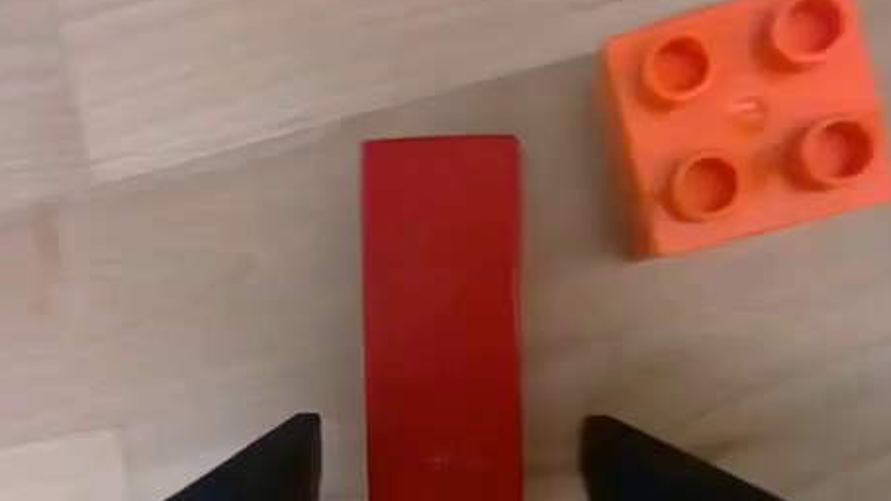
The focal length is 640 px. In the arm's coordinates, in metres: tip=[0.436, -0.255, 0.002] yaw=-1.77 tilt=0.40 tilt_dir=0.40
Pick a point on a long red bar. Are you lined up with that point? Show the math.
Long red bar: pixel (443, 364)
Where the gripper would land: (467, 440)
Gap right in the image ≈ 0.000 m
Gap up in the image ≈ 0.015 m
Image right, in the arm's axes = (cos(yaw), sin(yaw)) = (cos(-1.77), sin(-1.77)) = (-0.198, -0.980)
Image up, in the arm's axes = (-sin(yaw), cos(yaw)) = (0.980, -0.198)
Move = gap right × image right + gap up × image up = 0.000 × (-0.198, -0.980) + 0.015 × (0.980, -0.198) = (0.015, -0.003) m
Target = tip + move = (0.436, -0.255) + (0.015, -0.003) = (0.451, -0.258) m
Length of the move = √(0.015² + (-0.003)²) = 0.015 m
Lined up (within 0.02 m)? 0.015 < 0.02, so yes
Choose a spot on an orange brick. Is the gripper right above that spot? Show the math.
Orange brick: pixel (747, 108)
Where the gripper would land: (467, 440)
Gap right in the image ≈ 0.040 m
Gap up in the image ≈ 0.049 m
Image right, in the arm's axes = (cos(yaw), sin(yaw)) = (cos(-1.77), sin(-1.77)) = (-0.198, -0.980)
Image up, in the arm's axes = (-sin(yaw), cos(yaw)) = (0.980, -0.198)
Move = gap right × image right + gap up × image up = 0.040 × (-0.198, -0.980) + 0.049 × (0.980, -0.198) = (0.040, -0.049) m
Target = tip + move = (0.436, -0.255) + (0.040, -0.049) = (0.476, -0.304) m
Length of the move = √(0.040² + (-0.049)²) = 0.063 m
Lined up (within 0.02 m)? 0.063 ≥ 0.02, so no
